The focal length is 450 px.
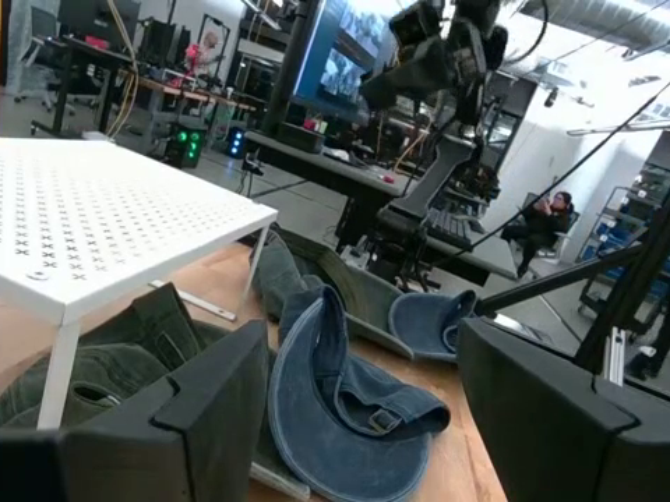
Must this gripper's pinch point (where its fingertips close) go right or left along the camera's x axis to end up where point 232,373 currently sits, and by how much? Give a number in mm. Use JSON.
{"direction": "left", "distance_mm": 24}

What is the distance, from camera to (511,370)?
0.270 ft

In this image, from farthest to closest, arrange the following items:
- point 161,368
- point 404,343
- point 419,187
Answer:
point 419,187, point 404,343, point 161,368

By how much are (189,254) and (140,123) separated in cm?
487.3

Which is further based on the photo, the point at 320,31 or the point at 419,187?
the point at 320,31

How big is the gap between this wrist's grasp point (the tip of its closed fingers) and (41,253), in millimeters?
181

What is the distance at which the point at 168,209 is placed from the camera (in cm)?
35.0

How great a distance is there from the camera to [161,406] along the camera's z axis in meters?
0.06

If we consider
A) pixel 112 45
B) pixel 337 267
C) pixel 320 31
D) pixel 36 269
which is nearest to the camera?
pixel 36 269

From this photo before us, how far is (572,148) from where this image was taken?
4775mm

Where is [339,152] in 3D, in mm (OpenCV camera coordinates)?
(14, -309, 1428)

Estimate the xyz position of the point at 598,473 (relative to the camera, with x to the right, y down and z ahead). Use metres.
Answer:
(0.036, 0.030, 0.062)

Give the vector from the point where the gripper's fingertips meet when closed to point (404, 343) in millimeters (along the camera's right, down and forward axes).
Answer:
(75, 90, 428)

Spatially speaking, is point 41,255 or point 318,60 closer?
point 41,255

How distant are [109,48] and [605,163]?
4970 millimetres

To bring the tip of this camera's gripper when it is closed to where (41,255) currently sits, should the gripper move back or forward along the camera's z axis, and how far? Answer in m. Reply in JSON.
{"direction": "forward", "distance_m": 0.101}

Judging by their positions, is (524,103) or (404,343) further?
(524,103)

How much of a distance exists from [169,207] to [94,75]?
484.2 centimetres

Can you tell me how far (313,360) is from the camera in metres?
0.39

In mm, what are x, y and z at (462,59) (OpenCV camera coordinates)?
(153, -231, 550)

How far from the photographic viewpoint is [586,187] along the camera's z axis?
186.14 inches

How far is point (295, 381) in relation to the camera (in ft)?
1.16

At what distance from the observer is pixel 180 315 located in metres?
0.38

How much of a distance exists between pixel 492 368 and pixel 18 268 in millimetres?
200

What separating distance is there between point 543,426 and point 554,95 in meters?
5.54

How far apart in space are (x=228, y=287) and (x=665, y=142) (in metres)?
5.34

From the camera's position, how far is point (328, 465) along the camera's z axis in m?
0.33
